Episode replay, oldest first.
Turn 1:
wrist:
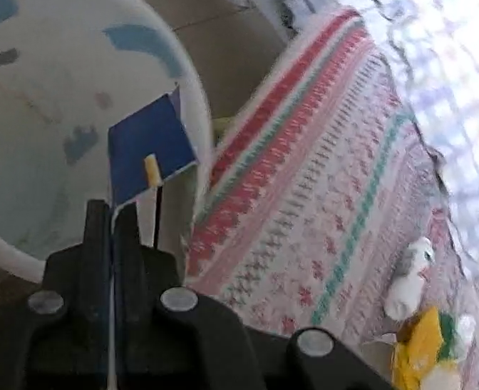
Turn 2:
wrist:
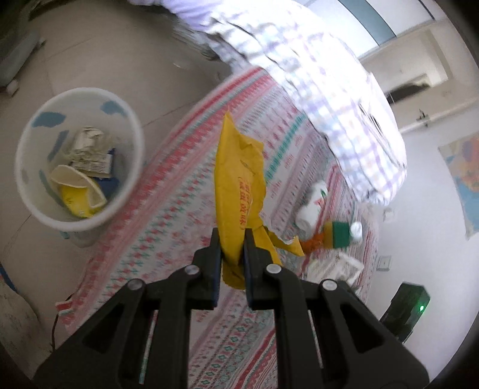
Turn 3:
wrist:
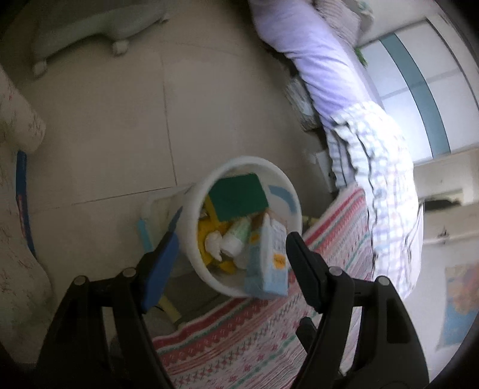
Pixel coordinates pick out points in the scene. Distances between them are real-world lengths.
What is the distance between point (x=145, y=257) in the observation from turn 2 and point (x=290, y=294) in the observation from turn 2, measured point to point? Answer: approximately 16.0 cm
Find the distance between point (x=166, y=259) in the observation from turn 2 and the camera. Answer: approximately 18.0 cm
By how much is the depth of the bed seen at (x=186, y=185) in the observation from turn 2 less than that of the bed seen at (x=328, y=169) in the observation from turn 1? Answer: 16.7 cm
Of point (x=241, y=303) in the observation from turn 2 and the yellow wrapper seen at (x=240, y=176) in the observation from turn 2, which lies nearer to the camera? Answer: the yellow wrapper seen at (x=240, y=176) in the observation from turn 2
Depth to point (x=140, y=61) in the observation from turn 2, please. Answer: approximately 53.5 cm
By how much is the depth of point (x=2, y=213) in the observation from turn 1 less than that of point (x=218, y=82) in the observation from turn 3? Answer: 29.6 cm
